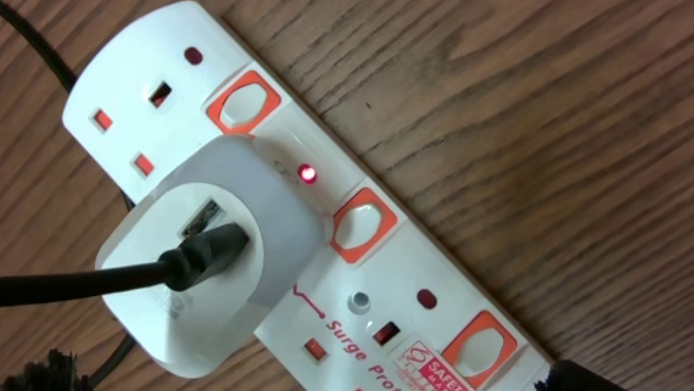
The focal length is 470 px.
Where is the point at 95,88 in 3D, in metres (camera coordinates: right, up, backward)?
(-0.086, 0.037, -0.156)

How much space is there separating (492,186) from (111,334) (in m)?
0.167

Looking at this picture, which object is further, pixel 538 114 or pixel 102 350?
pixel 102 350

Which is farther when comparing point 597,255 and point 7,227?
point 7,227

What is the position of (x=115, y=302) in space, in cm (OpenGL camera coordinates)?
(-6.6, -3.1, -12.9)

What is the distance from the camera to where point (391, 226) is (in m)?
0.148

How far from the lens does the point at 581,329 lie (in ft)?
0.534

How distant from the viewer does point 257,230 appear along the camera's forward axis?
11.6cm

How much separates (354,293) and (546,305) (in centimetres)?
6.9

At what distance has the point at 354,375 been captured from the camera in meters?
0.150

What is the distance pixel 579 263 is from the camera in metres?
0.161

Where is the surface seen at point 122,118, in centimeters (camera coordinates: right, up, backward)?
(-7.7, 2.6, -15.6)

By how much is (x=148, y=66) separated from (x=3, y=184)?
0.104 m

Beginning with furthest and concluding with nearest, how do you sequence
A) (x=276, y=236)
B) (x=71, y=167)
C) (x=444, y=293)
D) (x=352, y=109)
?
1. (x=71, y=167)
2. (x=352, y=109)
3. (x=444, y=293)
4. (x=276, y=236)

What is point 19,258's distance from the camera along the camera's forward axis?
19.9 cm

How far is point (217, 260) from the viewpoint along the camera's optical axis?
10.4 centimetres

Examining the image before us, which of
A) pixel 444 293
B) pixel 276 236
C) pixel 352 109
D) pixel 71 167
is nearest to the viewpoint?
pixel 276 236

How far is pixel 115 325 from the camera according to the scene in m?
0.193

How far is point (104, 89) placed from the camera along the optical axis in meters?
0.156

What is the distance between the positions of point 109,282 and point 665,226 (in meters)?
0.165

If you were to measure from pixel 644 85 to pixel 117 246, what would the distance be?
168 mm

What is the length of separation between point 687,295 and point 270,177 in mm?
141

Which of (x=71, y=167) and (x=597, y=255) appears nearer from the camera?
(x=597, y=255)
